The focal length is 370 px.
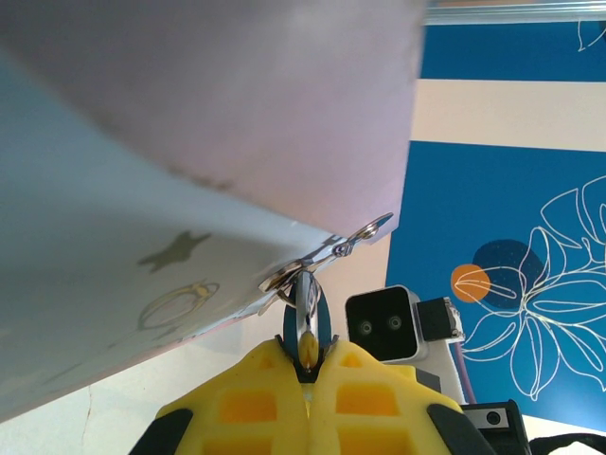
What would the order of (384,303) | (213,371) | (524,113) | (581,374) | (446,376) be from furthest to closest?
(524,113) > (581,374) > (213,371) > (384,303) > (446,376)

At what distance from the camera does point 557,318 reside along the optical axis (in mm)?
566

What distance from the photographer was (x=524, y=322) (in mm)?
576

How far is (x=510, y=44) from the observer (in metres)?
0.62

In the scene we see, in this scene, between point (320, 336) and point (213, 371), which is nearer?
point (320, 336)

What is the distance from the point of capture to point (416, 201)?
631 millimetres

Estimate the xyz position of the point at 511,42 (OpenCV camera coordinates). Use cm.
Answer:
(34.8, -30.9, 61.6)

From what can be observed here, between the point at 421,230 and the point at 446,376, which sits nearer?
the point at 446,376

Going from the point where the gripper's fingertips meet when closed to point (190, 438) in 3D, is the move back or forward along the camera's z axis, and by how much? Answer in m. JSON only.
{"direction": "back", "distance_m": 0.038}

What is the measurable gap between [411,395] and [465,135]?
63.8 cm

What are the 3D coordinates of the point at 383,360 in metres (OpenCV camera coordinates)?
(0.045, 0.076, 0.210)

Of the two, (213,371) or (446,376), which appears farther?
(213,371)

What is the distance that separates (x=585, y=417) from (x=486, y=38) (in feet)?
2.02

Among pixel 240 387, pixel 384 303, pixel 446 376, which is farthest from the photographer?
pixel 384 303

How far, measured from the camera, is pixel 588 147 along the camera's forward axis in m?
0.58

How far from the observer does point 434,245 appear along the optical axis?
24.35 inches

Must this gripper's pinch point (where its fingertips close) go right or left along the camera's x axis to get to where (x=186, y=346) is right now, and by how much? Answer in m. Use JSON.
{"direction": "left", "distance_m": 0.087}

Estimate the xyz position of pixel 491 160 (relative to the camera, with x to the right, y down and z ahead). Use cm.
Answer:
(31.0, -10.9, 60.9)

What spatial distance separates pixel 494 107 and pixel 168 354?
0.62 metres

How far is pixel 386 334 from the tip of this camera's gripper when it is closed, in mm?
132

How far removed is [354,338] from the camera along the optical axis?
0.22m

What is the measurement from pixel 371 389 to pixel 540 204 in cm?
63.2

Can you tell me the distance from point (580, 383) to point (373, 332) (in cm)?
52.9

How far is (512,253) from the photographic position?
0.59m

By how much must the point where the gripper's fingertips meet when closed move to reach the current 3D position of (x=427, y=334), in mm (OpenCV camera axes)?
(69, 26, 119)

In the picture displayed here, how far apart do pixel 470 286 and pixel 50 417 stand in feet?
1.90

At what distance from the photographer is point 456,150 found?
0.62m
